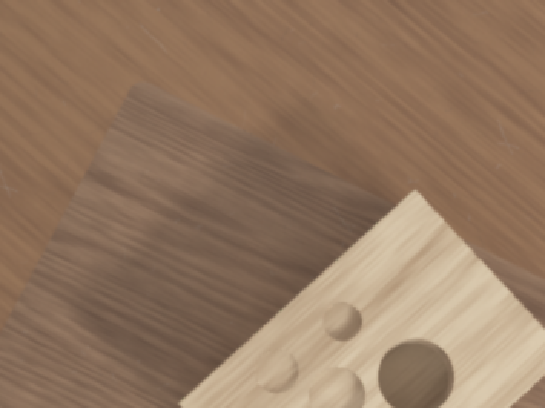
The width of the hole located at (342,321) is 25 millimeters.
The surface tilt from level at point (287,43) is 0 deg.
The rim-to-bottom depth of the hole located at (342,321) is 8 millimeters.
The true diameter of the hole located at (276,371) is 28 millimeters.
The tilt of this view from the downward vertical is 9 deg.
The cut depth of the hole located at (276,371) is 3 millimeters.
